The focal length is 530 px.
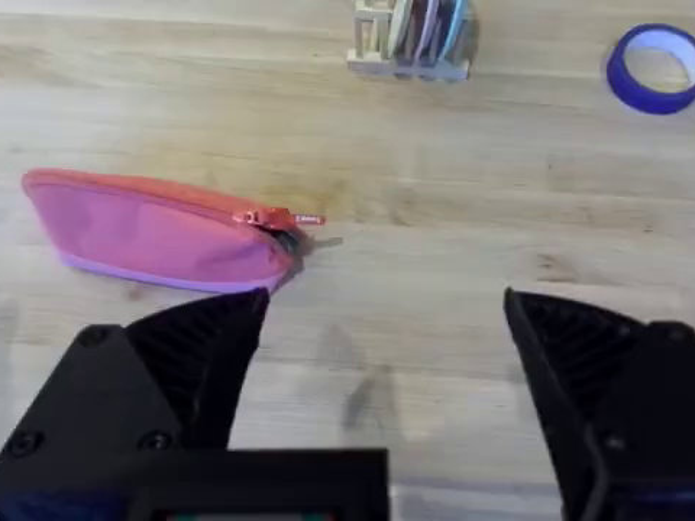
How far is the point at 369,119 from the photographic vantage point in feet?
1.773

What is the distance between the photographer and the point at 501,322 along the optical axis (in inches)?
18.20

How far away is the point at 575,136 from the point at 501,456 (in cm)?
31.7

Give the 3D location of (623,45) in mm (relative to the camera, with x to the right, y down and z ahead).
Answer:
(282, -221, 521)

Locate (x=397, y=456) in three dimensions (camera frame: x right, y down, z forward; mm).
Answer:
(41, 161, 434)

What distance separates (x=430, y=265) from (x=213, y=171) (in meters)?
0.233

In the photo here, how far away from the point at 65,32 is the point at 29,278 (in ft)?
0.941

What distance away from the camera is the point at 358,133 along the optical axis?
53.6 cm

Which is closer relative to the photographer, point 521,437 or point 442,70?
point 521,437

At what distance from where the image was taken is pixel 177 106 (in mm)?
561

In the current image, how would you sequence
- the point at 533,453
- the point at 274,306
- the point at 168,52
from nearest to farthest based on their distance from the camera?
the point at 533,453, the point at 274,306, the point at 168,52

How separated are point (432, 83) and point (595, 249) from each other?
0.238 m

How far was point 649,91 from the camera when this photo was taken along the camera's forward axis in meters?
0.500

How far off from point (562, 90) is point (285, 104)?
0.289m

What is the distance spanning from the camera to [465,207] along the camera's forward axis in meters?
0.501

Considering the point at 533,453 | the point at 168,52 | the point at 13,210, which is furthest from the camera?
the point at 168,52

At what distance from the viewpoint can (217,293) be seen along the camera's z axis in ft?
1.569

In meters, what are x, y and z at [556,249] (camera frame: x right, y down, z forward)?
(0.195, -0.010, 0.481)

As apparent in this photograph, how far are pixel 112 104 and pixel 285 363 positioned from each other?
333 millimetres

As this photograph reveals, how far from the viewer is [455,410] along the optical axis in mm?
442

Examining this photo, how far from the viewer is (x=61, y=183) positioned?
43.4cm

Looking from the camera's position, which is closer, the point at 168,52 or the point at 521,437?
the point at 521,437

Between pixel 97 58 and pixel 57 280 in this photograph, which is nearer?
pixel 57 280
